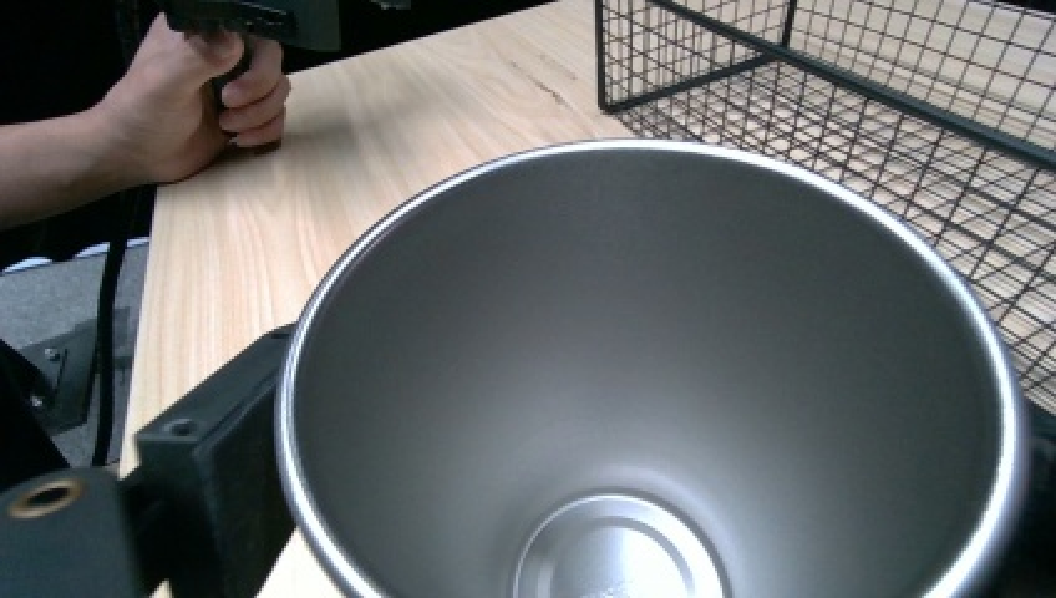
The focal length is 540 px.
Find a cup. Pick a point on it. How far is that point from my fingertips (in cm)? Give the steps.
Where the fingertips would meet: at (569, 330), depth ≈ 11.2 cm
Cup: at (648, 374), depth ≈ 10.0 cm
Ahead = object depth − fingertip depth = 10.0 − 11.2 = -1.2 cm
Right of the fingertips ≈ 1.4 cm
Down from the fingertips ≈ 0.7 cm
Straight-line distance = √(ahead² + right² + down²) = √((-1.2)² + 1.4² + 0.7²) = 2.0 cm
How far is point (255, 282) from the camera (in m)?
0.262
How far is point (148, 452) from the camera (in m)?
0.059
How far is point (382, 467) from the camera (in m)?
0.075
